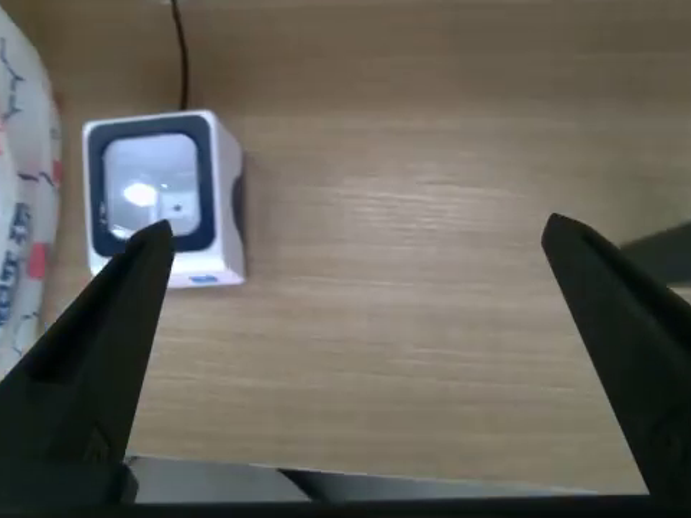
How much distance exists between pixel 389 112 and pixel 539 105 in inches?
4.26

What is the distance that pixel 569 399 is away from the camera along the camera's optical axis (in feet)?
1.007

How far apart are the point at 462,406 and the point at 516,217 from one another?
0.438 feet

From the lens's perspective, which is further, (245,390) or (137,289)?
(245,390)

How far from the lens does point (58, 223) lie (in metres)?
0.349

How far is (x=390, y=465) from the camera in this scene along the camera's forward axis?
30.3 centimetres

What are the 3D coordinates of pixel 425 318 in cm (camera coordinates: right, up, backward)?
(5.3, -4.0, -32.1)

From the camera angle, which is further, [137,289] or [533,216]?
[533,216]

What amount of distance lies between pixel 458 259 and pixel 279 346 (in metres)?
0.136

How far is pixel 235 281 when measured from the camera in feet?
1.071

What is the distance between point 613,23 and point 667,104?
73 millimetres

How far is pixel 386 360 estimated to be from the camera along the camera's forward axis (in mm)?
317

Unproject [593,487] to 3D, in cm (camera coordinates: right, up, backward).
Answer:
(15.3, -14.1, -29.8)

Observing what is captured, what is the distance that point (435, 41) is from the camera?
364mm

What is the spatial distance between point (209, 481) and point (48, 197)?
0.785 ft

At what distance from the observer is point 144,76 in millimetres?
369

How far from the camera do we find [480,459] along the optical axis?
0.302 metres

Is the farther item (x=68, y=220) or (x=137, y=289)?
(x=68, y=220)

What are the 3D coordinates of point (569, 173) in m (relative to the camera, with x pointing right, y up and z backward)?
(0.156, 0.060, -0.337)

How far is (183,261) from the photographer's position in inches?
11.18

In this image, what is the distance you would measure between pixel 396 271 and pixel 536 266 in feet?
0.308
